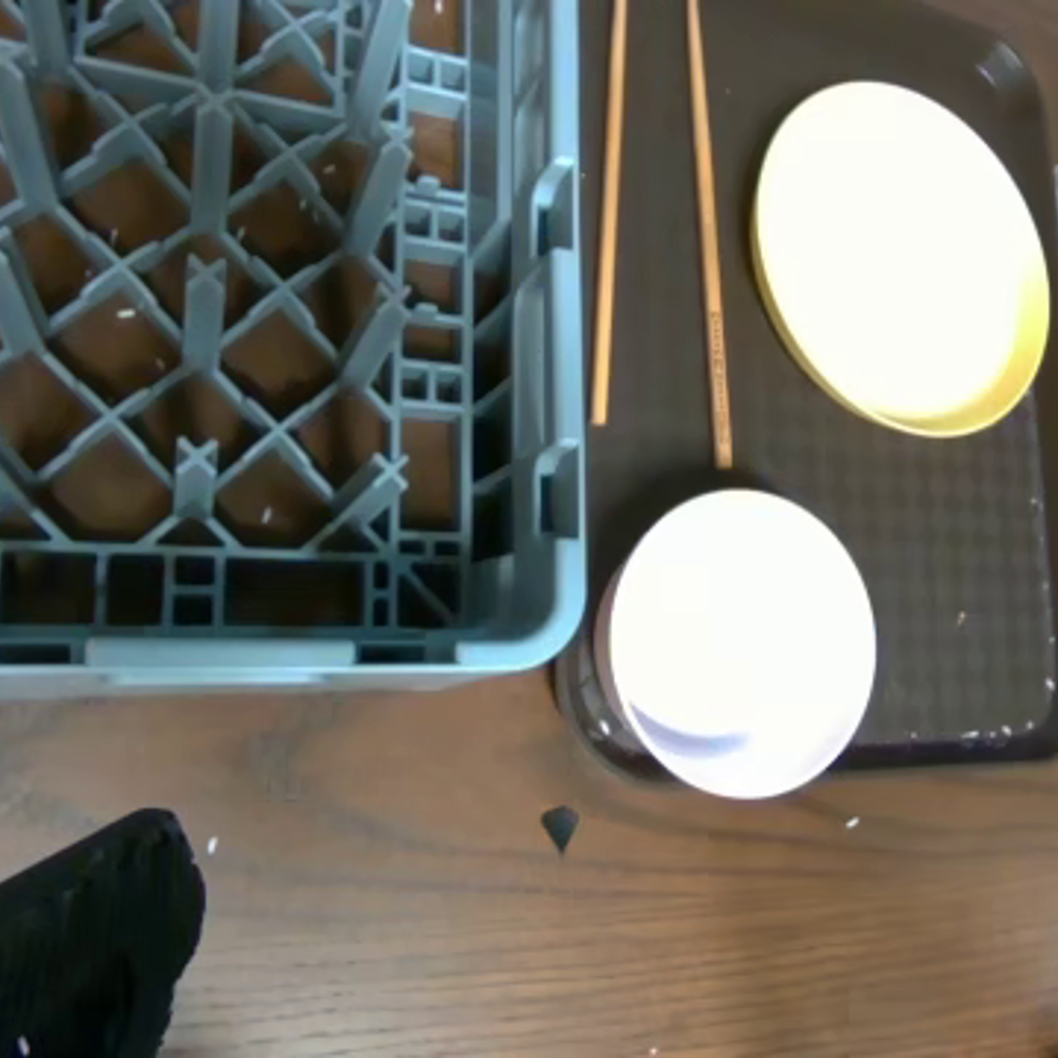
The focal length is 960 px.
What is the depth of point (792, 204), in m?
0.470
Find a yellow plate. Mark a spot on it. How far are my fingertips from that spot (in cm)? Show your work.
Where the fingertips would meet: pixel (611, 869), depth ~ 9.5 cm
Yellow plate: pixel (897, 260), depth ~ 49.7 cm
Forward = object depth - fingertip depth = 49.7 - 9.5 = 40.2 cm
Right of the fingertips ~ 14.5 cm
Down from the fingertips ~ -17.5 cm
Total distance = sqrt(forward**2 + right**2 + down**2) = sqrt(40.2**2 + 14.5**2 + (-17.5)**2) = 46.2 cm
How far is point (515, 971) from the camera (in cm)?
36.7
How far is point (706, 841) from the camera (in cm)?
40.8
